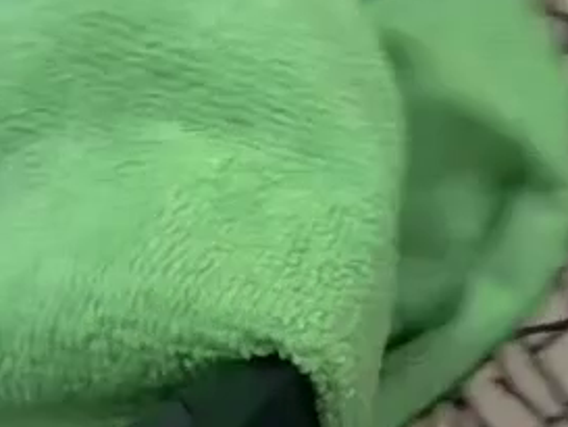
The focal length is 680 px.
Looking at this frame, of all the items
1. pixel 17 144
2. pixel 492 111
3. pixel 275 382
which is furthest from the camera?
pixel 492 111

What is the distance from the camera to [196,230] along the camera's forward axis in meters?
0.09

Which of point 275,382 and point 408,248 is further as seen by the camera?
point 408,248

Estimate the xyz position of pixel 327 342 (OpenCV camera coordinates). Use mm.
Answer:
(6, 17, 89)

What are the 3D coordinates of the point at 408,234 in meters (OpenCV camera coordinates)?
(0.034, 0.006, 0.180)

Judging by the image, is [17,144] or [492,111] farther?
[492,111]

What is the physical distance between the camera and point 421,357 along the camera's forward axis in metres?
0.19

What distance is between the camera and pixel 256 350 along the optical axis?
87 mm

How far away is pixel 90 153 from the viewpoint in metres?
0.10

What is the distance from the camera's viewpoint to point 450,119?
17.4 centimetres

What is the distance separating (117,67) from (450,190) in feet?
0.35

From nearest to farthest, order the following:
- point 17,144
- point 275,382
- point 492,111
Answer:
1. point 275,382
2. point 17,144
3. point 492,111

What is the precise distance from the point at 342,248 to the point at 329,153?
1.6 centimetres

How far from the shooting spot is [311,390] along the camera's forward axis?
0.09 metres

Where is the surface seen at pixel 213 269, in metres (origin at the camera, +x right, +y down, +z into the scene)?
(-0.009, 0.007, 0.091)

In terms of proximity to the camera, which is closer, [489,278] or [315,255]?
[315,255]

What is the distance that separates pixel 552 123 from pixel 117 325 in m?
0.14

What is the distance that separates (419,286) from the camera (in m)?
0.18

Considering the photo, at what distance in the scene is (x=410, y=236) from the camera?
18.0cm

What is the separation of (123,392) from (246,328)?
0.02 metres

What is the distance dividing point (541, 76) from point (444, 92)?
3.4 cm

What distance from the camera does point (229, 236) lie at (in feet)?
0.31

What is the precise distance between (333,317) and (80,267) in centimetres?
3.3
